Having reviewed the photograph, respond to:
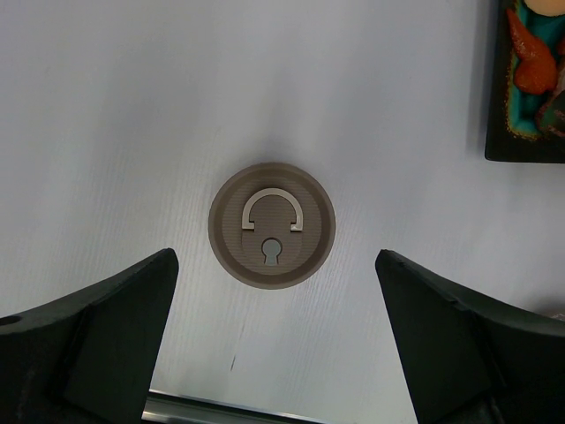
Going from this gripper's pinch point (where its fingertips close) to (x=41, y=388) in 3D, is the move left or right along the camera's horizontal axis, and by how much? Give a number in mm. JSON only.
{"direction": "left", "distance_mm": 44}

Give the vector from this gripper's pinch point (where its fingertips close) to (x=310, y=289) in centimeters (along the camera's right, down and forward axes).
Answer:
(2.8, 5.3, 18.5)

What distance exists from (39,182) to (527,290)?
48.6 cm

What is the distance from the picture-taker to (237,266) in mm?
315

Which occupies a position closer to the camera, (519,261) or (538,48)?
(538,48)

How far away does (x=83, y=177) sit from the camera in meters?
0.311

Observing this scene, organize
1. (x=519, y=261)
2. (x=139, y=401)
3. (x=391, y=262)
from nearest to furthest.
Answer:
1. (x=139, y=401)
2. (x=391, y=262)
3. (x=519, y=261)

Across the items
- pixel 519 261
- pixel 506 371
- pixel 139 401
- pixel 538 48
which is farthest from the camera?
pixel 519 261

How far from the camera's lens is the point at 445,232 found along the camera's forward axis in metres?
0.339

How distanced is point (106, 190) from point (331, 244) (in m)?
0.213

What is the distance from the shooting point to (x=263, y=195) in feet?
1.012

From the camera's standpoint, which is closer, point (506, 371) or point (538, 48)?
point (506, 371)

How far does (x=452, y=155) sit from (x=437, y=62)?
9.0 centimetres

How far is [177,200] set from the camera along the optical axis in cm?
31.8

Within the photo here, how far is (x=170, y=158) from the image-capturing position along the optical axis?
1.033ft

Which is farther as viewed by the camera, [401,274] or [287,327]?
[287,327]

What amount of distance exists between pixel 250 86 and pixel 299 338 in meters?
0.245

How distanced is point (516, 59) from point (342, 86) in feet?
0.522

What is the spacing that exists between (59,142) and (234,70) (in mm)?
171

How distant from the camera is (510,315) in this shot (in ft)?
0.258

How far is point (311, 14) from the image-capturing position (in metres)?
0.312

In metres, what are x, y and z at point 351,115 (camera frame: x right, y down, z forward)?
(0.064, -0.094, 0.323)

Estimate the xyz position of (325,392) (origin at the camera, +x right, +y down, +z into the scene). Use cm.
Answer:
(4.2, 17.9, 34.5)

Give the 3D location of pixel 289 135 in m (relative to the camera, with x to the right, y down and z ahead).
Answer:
(0.005, -0.074, 0.320)

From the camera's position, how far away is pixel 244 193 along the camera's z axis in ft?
1.014

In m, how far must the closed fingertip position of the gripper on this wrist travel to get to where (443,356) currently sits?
0.075

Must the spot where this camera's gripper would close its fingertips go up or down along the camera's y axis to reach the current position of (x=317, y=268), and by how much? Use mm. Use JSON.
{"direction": "down", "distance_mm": 30}
